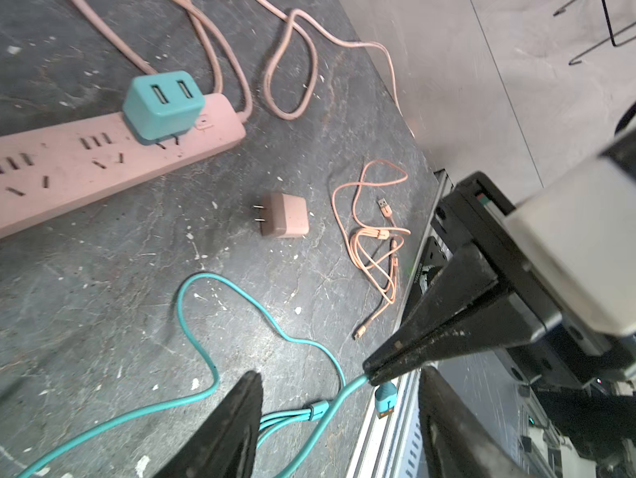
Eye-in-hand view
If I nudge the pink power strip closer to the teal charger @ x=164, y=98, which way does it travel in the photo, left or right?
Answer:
right
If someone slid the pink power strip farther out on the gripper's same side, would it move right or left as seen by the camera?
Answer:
left
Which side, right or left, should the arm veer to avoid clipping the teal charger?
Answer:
right
